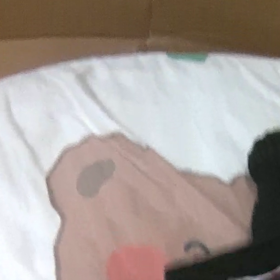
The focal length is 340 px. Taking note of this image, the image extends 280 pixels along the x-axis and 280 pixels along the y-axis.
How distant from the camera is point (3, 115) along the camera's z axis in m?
0.28

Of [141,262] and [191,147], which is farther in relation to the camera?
[191,147]

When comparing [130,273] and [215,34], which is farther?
[215,34]

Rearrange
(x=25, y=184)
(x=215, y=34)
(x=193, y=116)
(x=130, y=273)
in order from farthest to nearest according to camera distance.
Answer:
1. (x=215, y=34)
2. (x=193, y=116)
3. (x=25, y=184)
4. (x=130, y=273)

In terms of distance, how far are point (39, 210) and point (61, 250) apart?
0.113 feet

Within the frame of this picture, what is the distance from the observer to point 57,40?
41.2 centimetres

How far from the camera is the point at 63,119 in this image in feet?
0.91

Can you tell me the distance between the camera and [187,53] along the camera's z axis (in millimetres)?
342

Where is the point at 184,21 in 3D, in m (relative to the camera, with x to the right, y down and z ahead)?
(0.047, -0.146, 0.392)

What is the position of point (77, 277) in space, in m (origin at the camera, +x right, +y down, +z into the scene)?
(-0.041, 0.080, 0.188)

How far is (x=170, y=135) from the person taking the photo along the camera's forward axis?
10.33 inches

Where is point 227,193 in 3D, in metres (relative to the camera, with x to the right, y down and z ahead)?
(0.061, 0.037, 0.226)

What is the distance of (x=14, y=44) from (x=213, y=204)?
0.34 m

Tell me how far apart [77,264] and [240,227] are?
10.8cm

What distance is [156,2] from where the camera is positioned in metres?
0.39

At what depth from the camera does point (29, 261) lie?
0.645ft

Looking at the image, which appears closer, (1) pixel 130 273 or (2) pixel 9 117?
(1) pixel 130 273

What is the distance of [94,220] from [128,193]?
0.098 ft

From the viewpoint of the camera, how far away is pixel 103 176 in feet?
0.78

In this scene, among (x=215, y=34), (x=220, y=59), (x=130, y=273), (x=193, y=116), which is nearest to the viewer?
(x=130, y=273)

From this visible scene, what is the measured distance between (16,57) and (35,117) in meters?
0.15

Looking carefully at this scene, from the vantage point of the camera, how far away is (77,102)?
28.9 cm

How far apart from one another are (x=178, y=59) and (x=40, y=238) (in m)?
0.22
